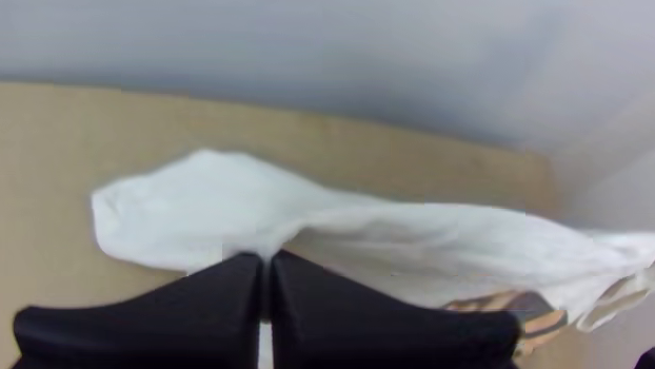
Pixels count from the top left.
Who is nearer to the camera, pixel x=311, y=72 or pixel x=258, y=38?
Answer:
pixel x=258, y=38
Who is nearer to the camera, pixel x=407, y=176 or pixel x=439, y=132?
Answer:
pixel x=407, y=176
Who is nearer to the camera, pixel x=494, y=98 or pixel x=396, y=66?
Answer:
pixel x=396, y=66
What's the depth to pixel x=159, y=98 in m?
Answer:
about 0.402 m
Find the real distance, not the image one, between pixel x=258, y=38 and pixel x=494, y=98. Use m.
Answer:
about 0.439 m
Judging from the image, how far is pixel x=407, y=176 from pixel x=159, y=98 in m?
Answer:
about 0.356 m
